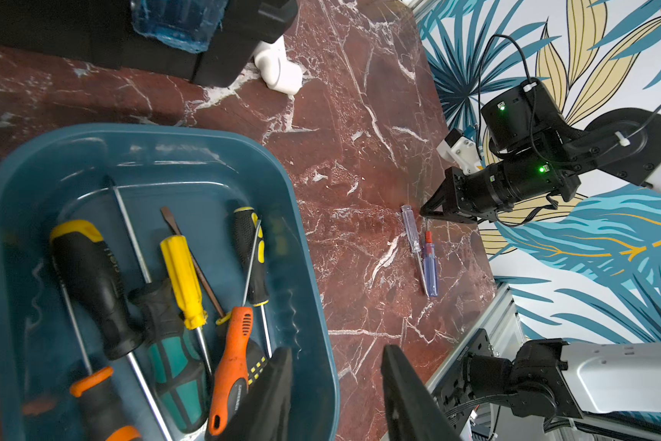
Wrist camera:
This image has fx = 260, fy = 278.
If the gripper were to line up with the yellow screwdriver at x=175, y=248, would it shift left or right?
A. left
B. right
A. left
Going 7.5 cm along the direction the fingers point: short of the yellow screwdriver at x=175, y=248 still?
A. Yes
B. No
A. Yes
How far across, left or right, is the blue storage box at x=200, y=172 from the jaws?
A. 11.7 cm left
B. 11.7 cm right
A. 11.7 cm left
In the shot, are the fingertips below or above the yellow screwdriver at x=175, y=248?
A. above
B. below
B. below
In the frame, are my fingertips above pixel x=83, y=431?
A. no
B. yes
B. yes
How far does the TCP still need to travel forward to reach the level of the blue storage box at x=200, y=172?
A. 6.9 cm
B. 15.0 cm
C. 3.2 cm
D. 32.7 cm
B. 15.0 cm
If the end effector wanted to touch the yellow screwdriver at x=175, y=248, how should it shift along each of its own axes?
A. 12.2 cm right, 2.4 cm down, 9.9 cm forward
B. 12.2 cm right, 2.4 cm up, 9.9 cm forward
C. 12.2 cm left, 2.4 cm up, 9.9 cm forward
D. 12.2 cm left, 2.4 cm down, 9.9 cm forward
D. 12.2 cm left, 2.4 cm down, 9.9 cm forward
